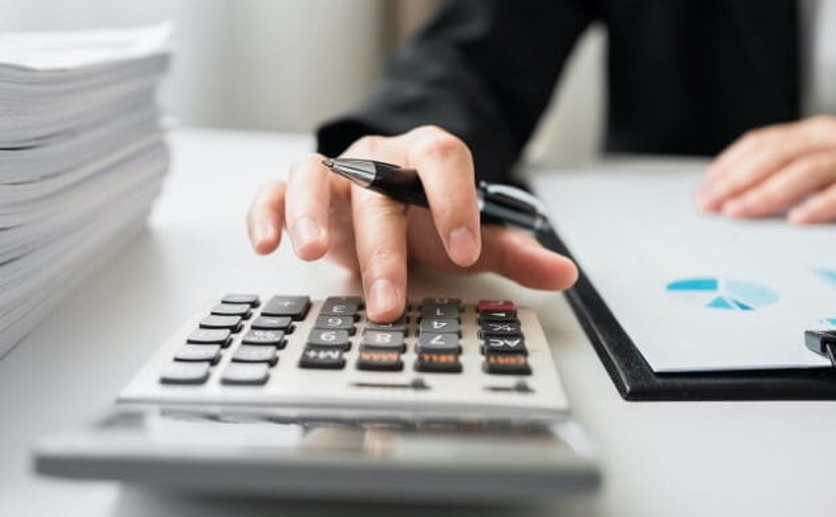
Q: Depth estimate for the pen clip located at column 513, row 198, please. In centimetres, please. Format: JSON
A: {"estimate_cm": 50.2}
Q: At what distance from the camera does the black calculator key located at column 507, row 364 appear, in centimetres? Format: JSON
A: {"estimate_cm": 37.8}
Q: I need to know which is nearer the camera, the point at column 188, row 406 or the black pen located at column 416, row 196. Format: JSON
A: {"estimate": "point at column 188, row 406"}
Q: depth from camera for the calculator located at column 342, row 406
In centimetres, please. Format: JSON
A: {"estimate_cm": 35.8}
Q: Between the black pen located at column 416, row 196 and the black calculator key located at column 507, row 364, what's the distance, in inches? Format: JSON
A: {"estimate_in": 3.8}
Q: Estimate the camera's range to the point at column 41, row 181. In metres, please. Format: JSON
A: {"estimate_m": 0.443}
